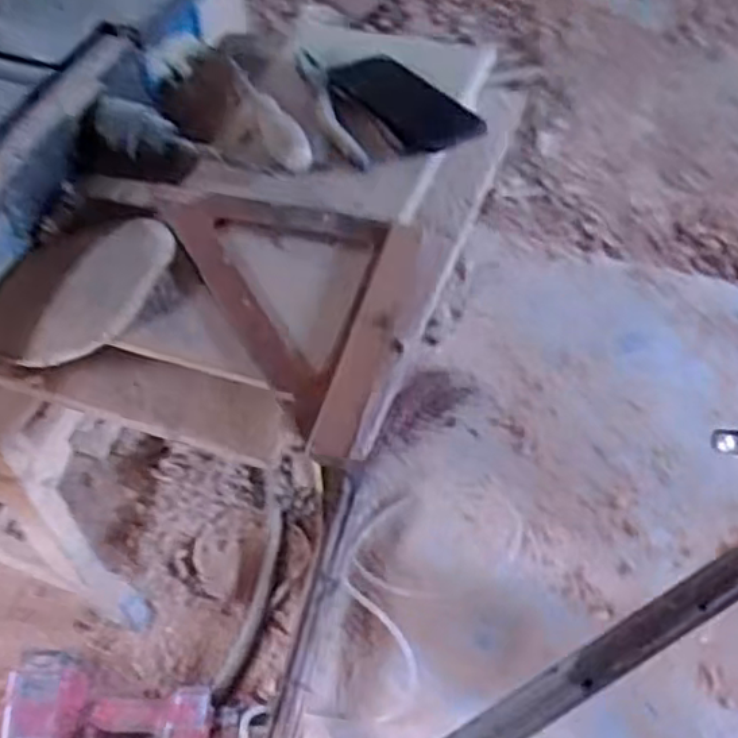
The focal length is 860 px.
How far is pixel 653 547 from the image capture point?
1.295 metres

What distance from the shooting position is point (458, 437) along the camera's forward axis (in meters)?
1.389

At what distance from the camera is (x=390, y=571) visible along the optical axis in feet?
4.025

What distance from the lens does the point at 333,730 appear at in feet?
3.680

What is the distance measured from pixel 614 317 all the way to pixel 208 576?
2.816ft

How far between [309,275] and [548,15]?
1.492m

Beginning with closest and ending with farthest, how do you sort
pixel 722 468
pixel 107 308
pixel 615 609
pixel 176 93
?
pixel 107 308
pixel 176 93
pixel 615 609
pixel 722 468

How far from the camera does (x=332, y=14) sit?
1.968 metres

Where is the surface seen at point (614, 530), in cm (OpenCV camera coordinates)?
(36.9, 24.5, 131.4)

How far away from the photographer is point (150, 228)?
0.724 meters

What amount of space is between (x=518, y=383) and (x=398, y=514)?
32.7cm

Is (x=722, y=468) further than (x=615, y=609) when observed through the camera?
Yes

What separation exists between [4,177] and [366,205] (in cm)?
30.2

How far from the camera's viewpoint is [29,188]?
72.0cm

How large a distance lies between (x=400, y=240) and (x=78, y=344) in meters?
0.264

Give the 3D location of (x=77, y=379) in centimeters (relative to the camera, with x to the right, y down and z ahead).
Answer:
(-22.7, 0.9, 66.5)

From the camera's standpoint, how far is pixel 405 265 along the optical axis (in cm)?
69.0

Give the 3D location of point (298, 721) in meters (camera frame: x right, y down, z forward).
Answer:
(-0.089, 0.444, 1.074)

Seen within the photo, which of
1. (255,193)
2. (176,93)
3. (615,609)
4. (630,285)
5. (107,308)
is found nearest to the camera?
(107,308)

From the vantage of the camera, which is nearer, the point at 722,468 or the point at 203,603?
the point at 203,603

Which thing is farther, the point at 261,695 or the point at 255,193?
the point at 261,695

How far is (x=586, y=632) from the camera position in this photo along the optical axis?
48.37 inches

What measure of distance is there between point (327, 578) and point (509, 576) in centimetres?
26.7
